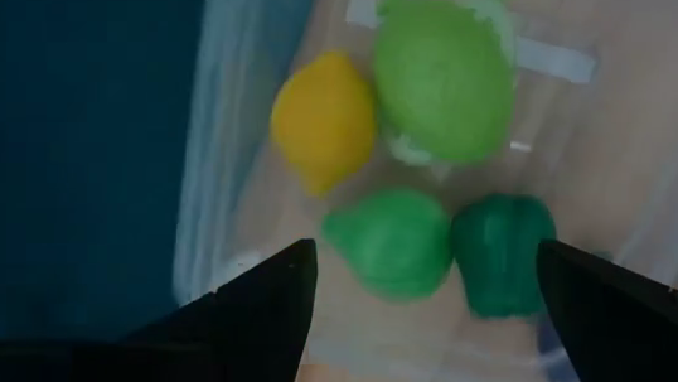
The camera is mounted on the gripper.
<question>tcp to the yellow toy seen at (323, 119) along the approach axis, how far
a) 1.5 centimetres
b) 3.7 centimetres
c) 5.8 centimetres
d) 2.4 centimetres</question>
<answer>c)</answer>
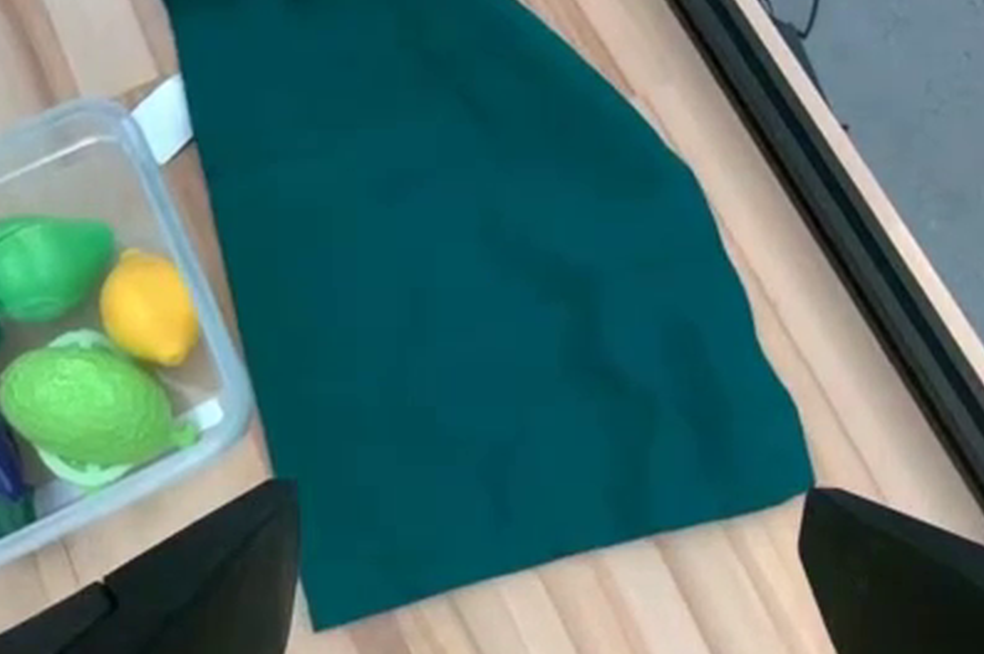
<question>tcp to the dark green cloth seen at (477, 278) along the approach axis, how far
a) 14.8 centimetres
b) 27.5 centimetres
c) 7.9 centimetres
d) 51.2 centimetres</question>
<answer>b)</answer>
